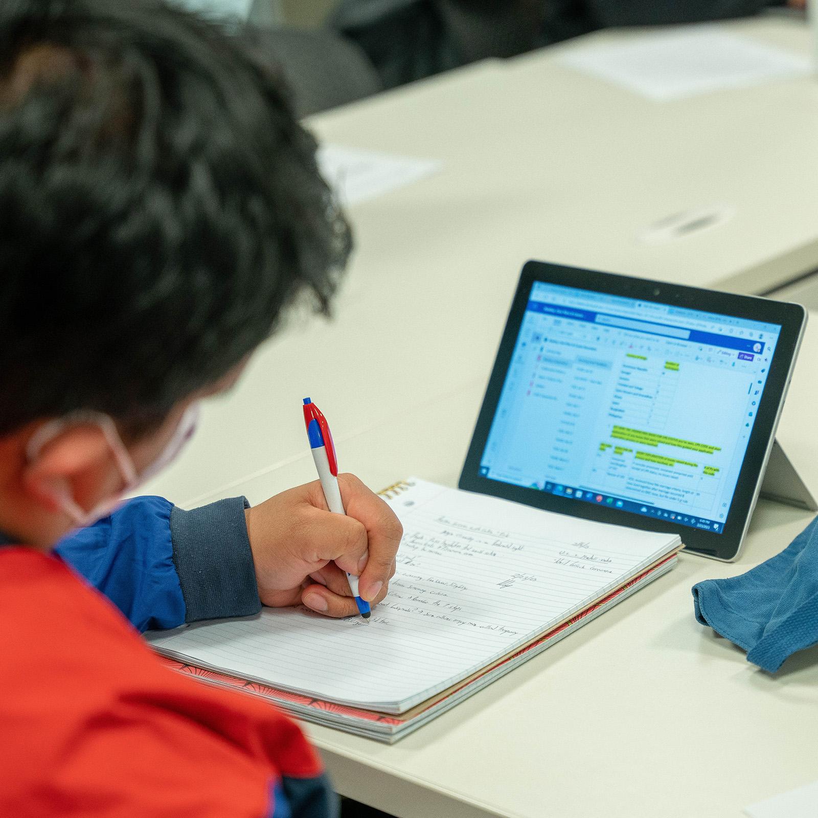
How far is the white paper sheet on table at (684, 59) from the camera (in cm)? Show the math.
Edges: (558, 55), (810, 71)
True size: about 31.7 cm
Apparent size = sqrt((810 - 558)^2 + (71 - 55)^2) = 253 px
Focal length: about 2760 px
Distance from the camera = focal length * true size / apparent size = 2760 * 31.7 / 253 = 345.8 cm
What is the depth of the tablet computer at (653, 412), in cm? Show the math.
Edges: (495, 357), (775, 434)
True size: about 20.8 cm
Apparent size = sqrt((775 - 495)^2 + (434 - 357)^2) = 290 px
Distance from the camera = focal length * true size / apparent size = 2760 * 20.8 / 290 = 198.0 cm
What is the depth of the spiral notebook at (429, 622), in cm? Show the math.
Edges: (149, 639), (679, 539)
True size: about 36.5 cm
Apparent size = sqrt((679 - 149)^2 + (639 - 539)^2) = 539 px
Distance from the camera = focal length * true size / apparent size = 2760 * 36.5 / 539 = 186.9 cm
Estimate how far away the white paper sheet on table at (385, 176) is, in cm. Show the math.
Edges: (317, 151), (439, 170)
True size: about 12.9 cm
Apparent size = sqrt((439 - 317)^2 + (170 - 151)^2) = 123 px
Distance from the camera = focal length * true size / apparent size = 2760 * 12.9 / 123 = 289.5 cm
